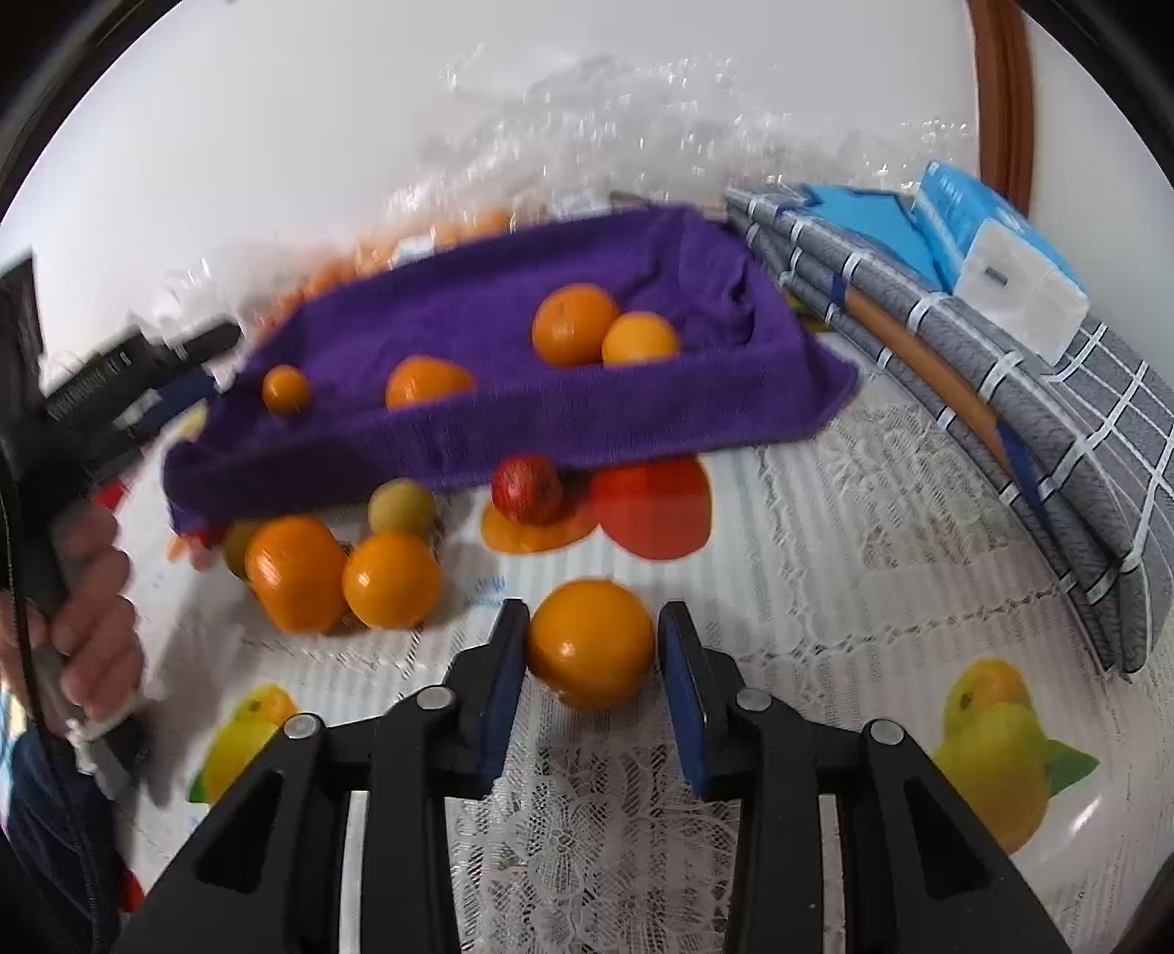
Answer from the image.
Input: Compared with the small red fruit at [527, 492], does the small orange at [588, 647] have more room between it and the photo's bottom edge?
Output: No.
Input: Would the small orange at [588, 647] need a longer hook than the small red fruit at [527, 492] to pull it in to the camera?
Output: No.
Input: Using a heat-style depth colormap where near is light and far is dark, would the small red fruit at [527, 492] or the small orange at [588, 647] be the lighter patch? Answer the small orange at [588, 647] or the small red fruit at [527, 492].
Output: The small orange.
